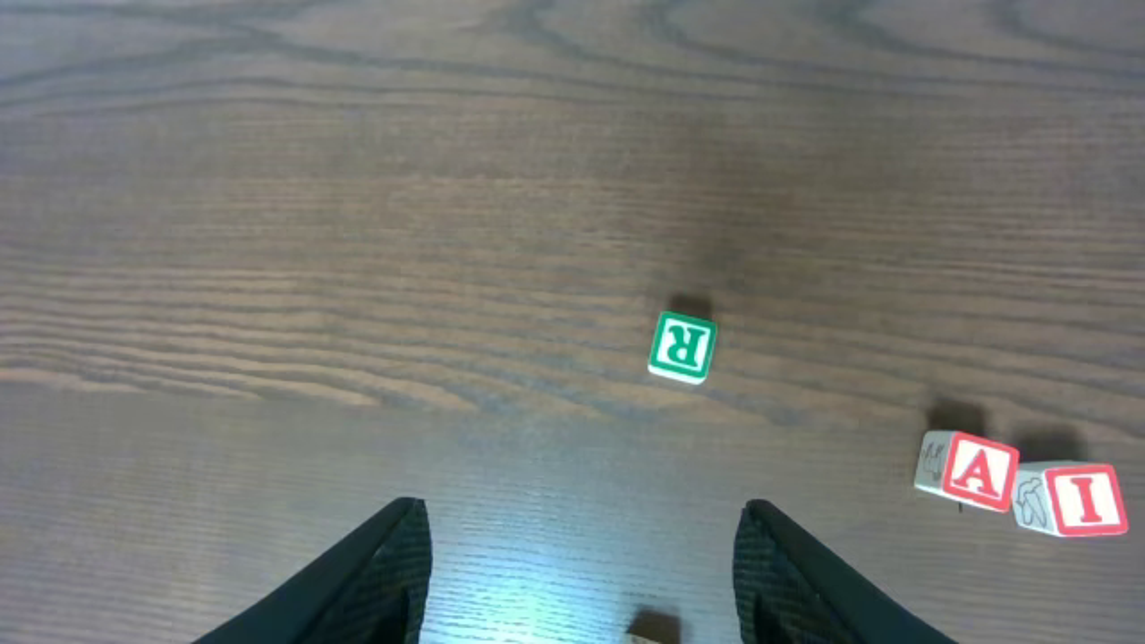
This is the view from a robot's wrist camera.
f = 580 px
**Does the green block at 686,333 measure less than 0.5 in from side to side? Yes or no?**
no

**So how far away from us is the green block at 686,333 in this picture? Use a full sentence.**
Looking through the camera, the green block at 686,333 is about 295 mm away.

